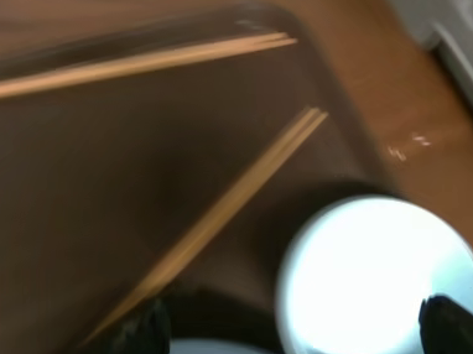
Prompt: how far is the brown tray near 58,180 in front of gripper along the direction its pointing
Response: I'd say 0.163m.

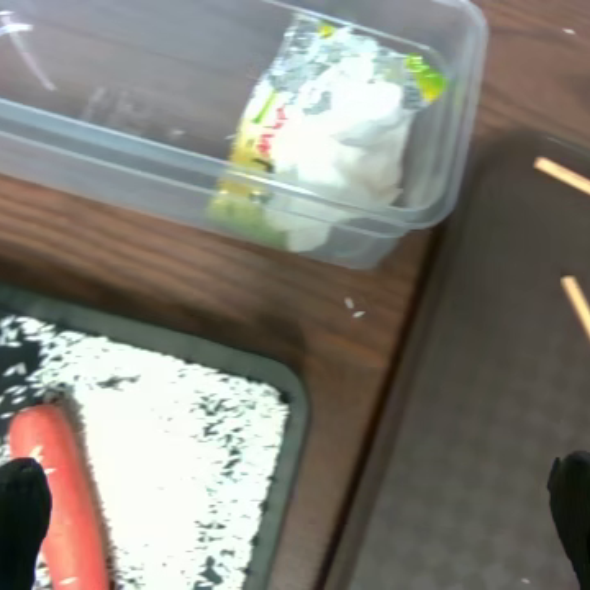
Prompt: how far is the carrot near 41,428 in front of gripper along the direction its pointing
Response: I'd say 0.132m.

